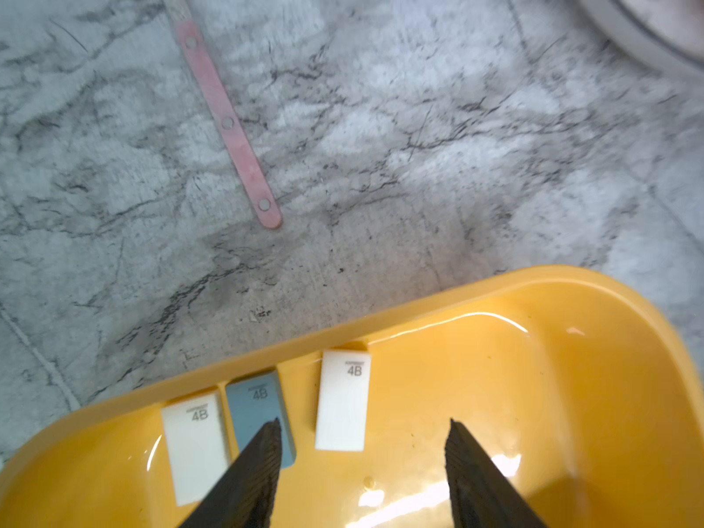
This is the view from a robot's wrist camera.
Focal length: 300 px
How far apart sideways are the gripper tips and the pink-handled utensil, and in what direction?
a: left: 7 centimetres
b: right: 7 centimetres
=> a
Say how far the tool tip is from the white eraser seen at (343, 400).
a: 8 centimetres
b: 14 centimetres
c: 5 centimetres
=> c
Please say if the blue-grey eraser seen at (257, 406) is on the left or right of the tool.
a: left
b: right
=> a
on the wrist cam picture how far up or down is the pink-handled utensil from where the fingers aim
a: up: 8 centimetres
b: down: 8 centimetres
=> a
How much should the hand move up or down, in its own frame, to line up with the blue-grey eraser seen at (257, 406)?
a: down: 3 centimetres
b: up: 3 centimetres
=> a
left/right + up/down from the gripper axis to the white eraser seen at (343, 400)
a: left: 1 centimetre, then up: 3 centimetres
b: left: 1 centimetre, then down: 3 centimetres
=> b
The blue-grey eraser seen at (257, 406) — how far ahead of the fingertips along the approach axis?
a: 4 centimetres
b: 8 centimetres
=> a
